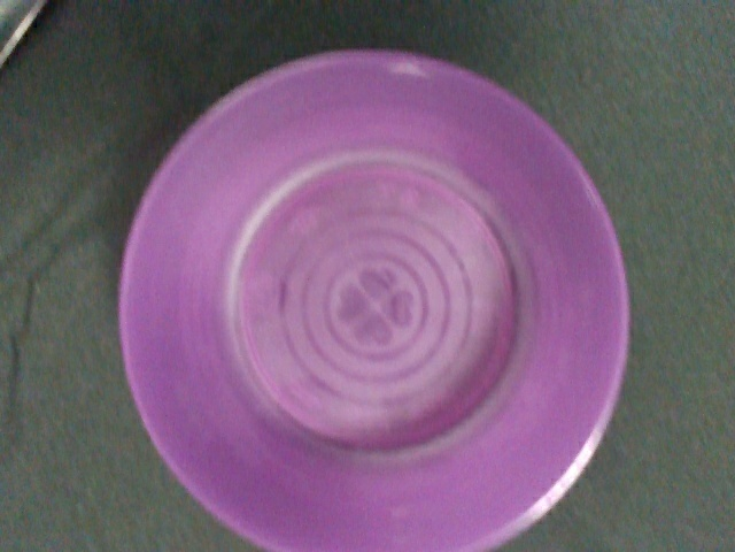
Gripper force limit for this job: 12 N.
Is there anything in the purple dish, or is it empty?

It looks empty.

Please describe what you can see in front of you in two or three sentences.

I'm looking down at a round purple dish with a wide rim, resting on a dark grey-green surface. Its centre has concentric rings around a four-leaf clover design. The picture is slightly blurry, and a bit of something pale shows in the top left corner.

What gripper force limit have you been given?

12 N

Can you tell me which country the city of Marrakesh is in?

Morocco

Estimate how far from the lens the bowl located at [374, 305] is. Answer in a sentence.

It's 8.2 inches away.

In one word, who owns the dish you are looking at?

Unknown

